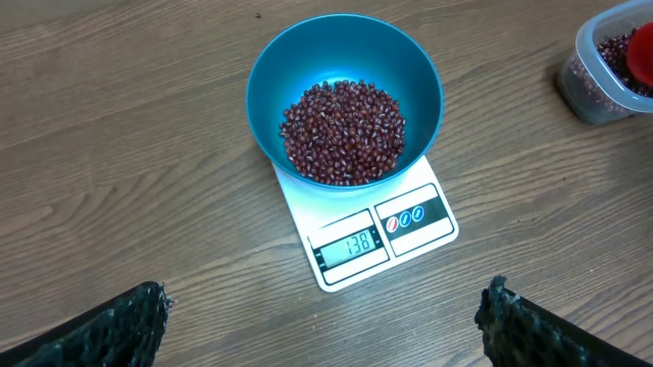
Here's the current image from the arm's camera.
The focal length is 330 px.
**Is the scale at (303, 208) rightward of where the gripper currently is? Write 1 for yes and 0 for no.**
0

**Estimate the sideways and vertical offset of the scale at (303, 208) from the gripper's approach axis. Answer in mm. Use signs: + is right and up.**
[-24, -97]

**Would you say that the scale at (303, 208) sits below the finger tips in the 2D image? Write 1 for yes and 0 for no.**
0

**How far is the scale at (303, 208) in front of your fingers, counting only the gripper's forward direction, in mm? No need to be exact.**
219

